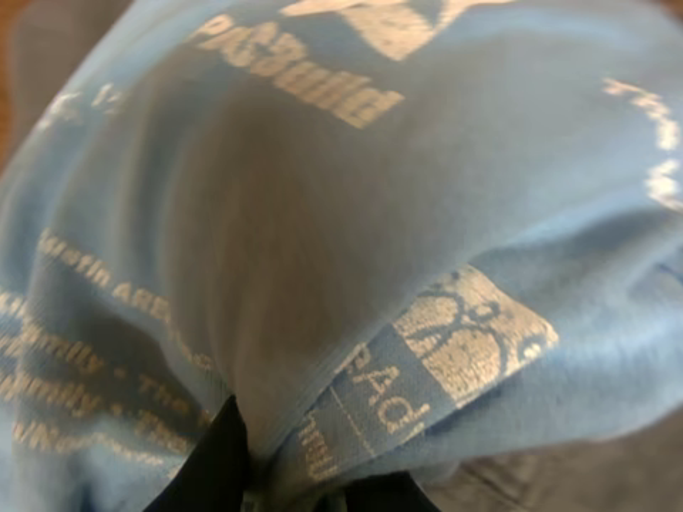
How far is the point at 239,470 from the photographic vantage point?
0.068 meters

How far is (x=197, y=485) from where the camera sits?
0.058 metres

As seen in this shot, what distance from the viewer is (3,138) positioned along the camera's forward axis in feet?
0.791

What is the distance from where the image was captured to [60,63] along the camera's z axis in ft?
0.761
